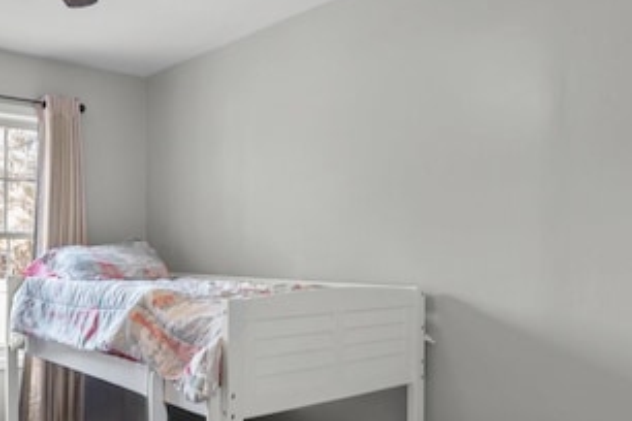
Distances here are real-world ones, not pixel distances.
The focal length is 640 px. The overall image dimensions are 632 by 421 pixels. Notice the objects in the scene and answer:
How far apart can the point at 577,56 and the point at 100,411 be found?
10.3 feet

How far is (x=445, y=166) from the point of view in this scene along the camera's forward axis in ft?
8.64

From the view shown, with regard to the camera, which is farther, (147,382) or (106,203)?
(106,203)

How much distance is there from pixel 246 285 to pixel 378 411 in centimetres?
79

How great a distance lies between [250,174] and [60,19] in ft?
4.04

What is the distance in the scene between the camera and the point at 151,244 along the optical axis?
4.06 metres

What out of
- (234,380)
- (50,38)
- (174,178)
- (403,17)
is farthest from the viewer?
(174,178)

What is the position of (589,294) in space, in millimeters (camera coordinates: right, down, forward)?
(856, 281, 2259)

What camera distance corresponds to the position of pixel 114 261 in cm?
324

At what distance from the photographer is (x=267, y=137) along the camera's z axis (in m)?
3.33

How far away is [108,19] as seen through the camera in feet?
10.2

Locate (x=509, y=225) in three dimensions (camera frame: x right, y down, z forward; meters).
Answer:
(0.66, 0.07, 2.45)

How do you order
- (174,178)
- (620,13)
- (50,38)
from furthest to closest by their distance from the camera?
(174,178)
(50,38)
(620,13)

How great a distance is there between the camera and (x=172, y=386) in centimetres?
214

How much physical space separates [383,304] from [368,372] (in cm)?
26

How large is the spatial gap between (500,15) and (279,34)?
1139 millimetres

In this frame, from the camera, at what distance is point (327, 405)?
295 centimetres

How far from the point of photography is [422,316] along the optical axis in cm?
256

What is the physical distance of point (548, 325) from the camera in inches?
92.0

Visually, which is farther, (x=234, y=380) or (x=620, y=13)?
(x=620, y=13)

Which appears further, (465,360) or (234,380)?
(465,360)

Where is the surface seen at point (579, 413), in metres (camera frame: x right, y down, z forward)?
(0.84, 0.68, 2.25)

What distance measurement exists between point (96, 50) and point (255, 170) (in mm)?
1185
